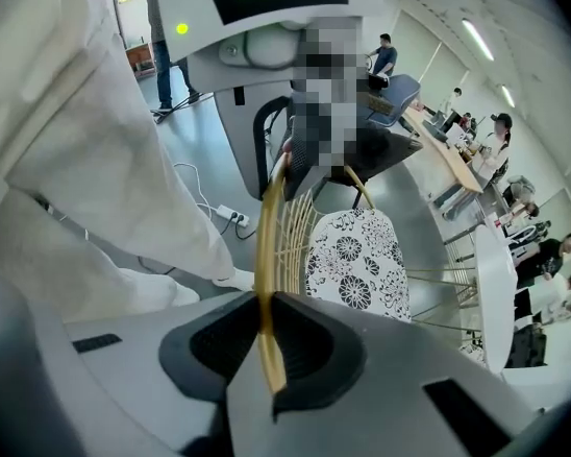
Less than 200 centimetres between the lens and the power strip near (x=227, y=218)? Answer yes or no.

yes

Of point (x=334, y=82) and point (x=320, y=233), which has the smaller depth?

point (x=334, y=82)

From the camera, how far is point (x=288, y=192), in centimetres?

16.2 centimetres

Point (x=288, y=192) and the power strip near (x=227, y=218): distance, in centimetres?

89.5 centimetres

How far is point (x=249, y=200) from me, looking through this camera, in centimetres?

106.1 centimetres

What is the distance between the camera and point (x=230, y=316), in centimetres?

7.9 centimetres

